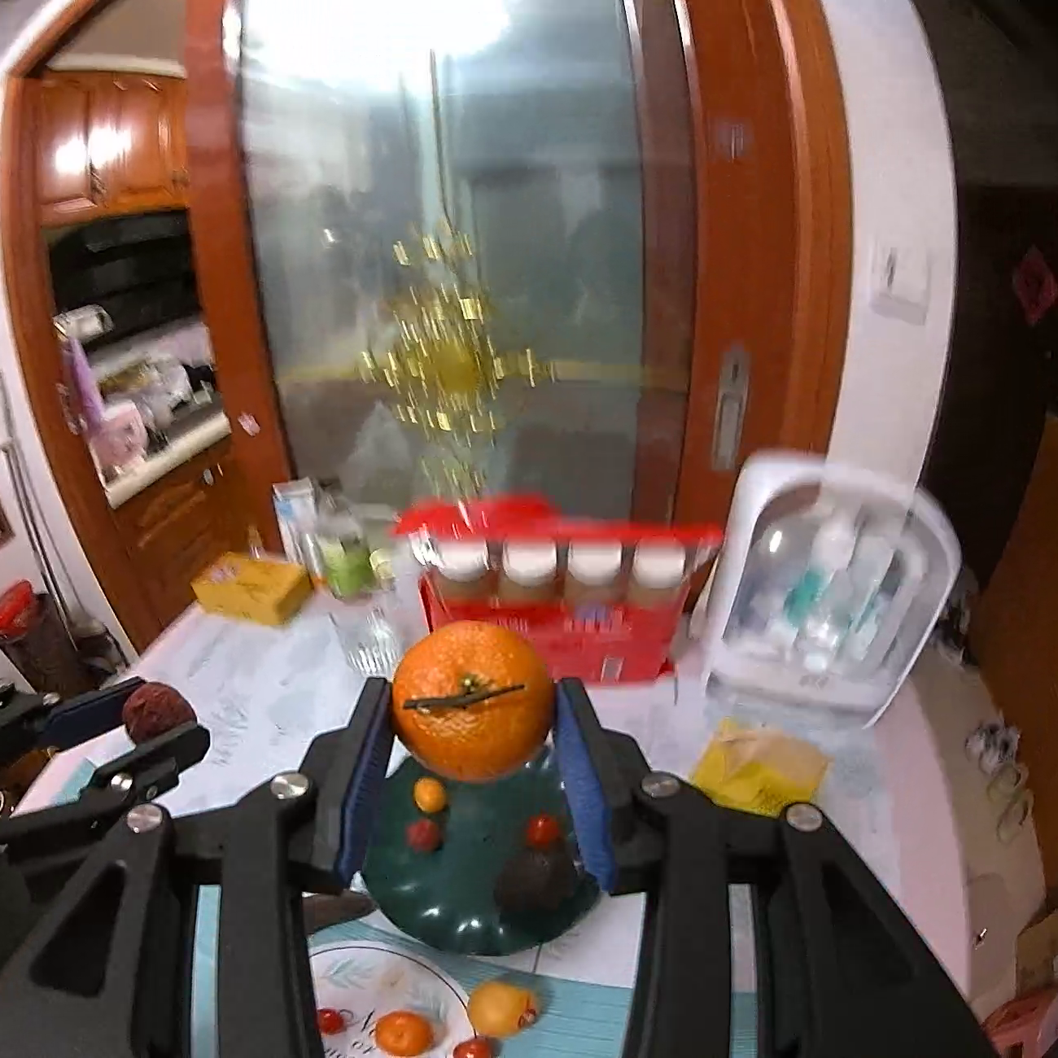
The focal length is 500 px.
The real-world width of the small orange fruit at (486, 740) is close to 3.7 cm.
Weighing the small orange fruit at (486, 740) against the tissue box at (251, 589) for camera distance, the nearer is the small orange fruit.
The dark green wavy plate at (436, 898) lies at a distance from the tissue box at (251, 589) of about 52.7 cm.
